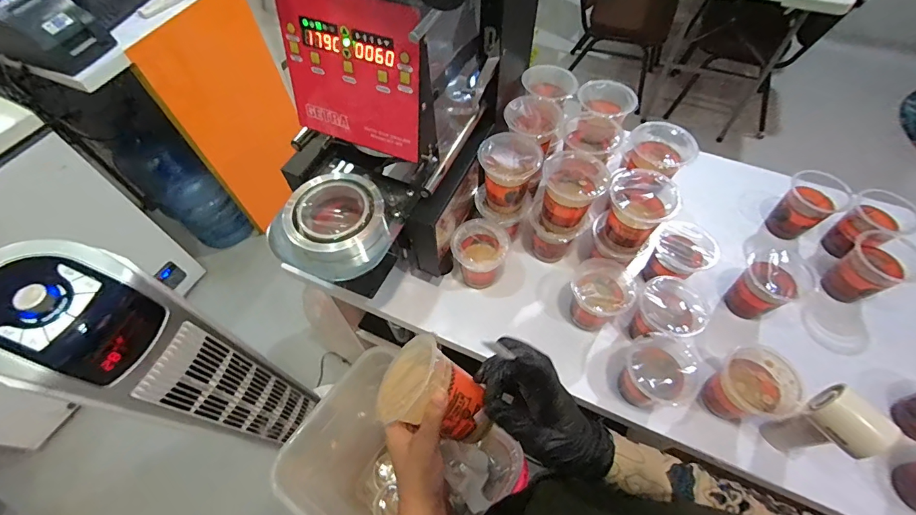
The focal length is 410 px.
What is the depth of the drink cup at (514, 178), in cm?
62.1
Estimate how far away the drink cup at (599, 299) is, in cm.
62.3
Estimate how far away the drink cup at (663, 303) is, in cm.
60.1
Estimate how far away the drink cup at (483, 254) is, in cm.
66.4
